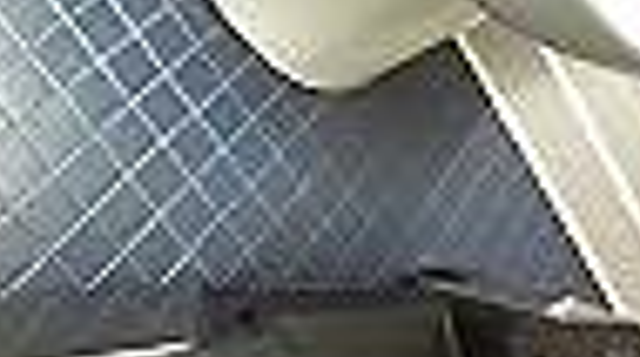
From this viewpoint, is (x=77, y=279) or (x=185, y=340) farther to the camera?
(x=77, y=279)

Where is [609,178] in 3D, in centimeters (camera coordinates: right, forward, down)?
(42.3, 96.7, -0.1)

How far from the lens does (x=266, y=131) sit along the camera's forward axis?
0.698 m

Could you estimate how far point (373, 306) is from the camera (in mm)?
485

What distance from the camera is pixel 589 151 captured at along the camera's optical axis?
95.3cm

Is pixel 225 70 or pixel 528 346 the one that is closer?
pixel 528 346

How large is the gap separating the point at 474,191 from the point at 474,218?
39mm

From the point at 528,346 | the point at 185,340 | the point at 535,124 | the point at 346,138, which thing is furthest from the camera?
the point at 535,124

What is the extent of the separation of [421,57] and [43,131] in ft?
1.772

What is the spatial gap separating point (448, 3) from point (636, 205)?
58.3 centimetres

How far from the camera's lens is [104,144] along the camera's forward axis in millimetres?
576

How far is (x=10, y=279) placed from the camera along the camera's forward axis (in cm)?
51.0

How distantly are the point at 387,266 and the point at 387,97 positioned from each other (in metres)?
0.222

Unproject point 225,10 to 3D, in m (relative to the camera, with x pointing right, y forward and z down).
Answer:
(-0.105, 0.655, -0.187)

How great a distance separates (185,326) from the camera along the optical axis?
0.361 m

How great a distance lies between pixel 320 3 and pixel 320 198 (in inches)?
9.53

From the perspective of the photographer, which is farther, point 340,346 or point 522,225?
point 522,225

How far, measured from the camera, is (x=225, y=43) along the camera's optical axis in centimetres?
67.6

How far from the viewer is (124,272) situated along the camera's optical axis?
0.577 m

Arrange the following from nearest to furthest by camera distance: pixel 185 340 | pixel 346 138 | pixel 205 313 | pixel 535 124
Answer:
pixel 185 340 → pixel 205 313 → pixel 346 138 → pixel 535 124

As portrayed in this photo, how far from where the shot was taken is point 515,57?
0.912 m

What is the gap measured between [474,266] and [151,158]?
1.662 ft

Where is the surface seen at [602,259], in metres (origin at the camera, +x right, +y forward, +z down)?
(0.457, 1.075, 0.131)
